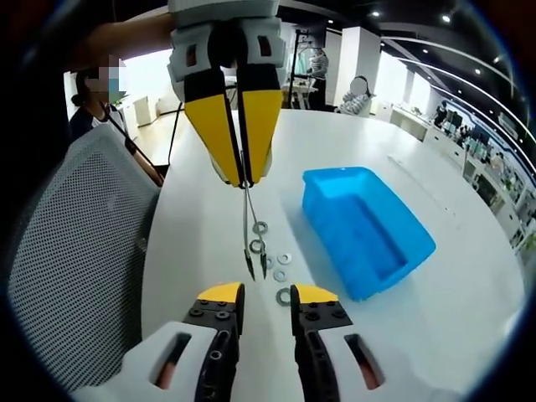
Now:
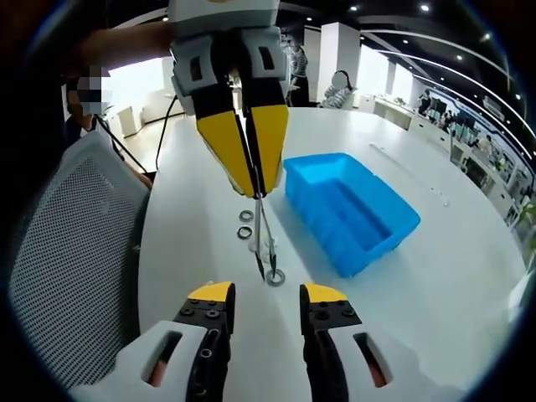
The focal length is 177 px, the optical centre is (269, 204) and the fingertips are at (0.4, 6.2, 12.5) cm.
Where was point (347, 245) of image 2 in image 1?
[361, 269]
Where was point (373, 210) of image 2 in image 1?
[390, 232]
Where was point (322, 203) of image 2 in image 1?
[339, 220]
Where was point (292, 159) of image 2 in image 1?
[312, 171]
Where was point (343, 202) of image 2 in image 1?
[362, 221]
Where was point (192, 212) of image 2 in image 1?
[203, 215]
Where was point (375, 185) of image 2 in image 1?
[393, 204]
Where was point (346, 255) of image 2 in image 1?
[360, 280]
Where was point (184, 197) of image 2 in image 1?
[196, 197]
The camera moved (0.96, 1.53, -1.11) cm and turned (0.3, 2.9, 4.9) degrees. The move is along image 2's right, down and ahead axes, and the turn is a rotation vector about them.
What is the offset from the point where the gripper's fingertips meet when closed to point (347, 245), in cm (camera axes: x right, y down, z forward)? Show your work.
Same point in image 1: (361, 269)
Lens distortion: too large to triangulate
Depth by eye ~ 14.8 cm
Right of the camera ~ 7.1 cm
Down from the camera ~ 3.7 cm
From the fingertips = (right, down, depth) - fingertips = (7.1, 3.7, 14.8) - (0.4, 6.2, 12.5) = (6.7, -2.5, 2.3) cm
Between the fingers? no
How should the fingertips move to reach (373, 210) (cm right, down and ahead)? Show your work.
Same point in image 1: (390, 232)
Lens distortion: too large to triangulate
Depth by eye ~ 23.1 cm
Right of the camera ~ 15.4 cm
Down from the camera ~ 0.9 cm
From the fingertips = (right, down, depth) - fingertips = (15.4, 0.9, 23.1) - (0.4, 6.2, 12.5) = (15.0, -5.3, 10.6) cm
Between the fingers? no
